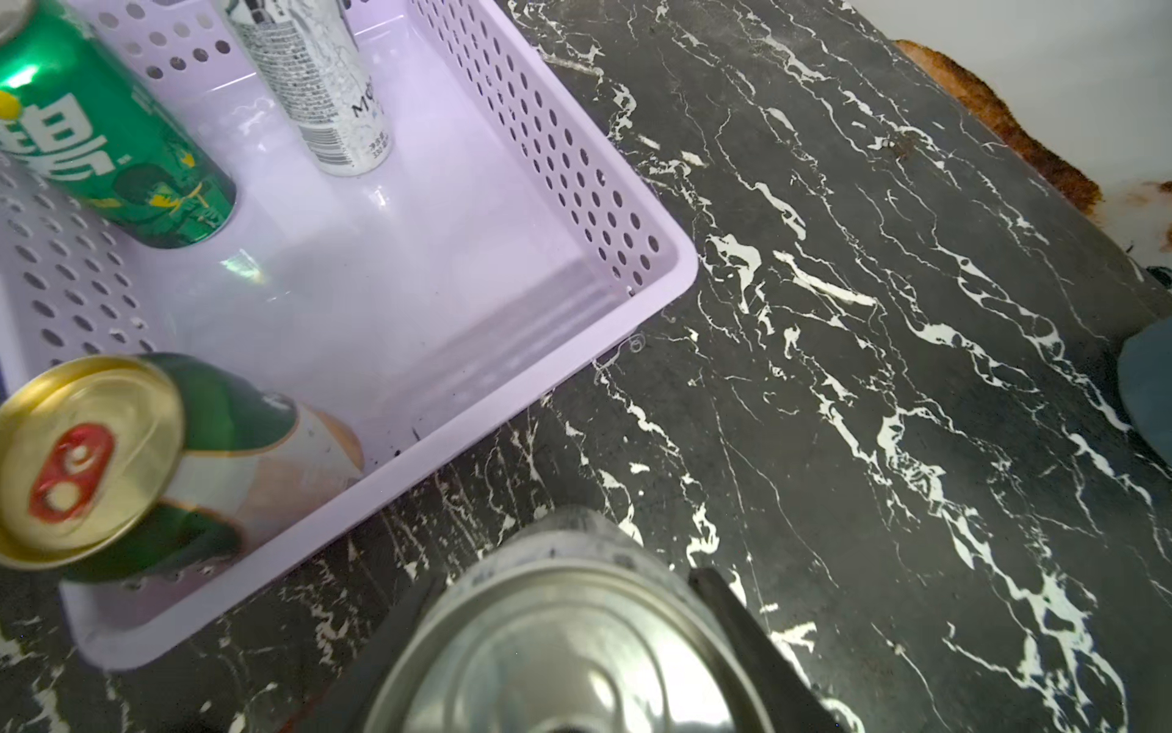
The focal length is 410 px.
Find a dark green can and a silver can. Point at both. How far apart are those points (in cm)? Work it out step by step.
Dark green can: at (87, 128), depth ≈ 18.3 cm
Silver can: at (295, 34), depth ≈ 19.7 cm
Offset across the image ≈ 9.7 cm
Depth offset = 19.7 - 18.3 = 1.4 cm
Straight-line distance = √(offset across the image² + depth offset²) = √(9.7² + 1.4²) = 9.8 cm
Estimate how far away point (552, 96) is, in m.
0.214
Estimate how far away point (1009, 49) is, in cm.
36.6
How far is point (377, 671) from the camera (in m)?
0.065
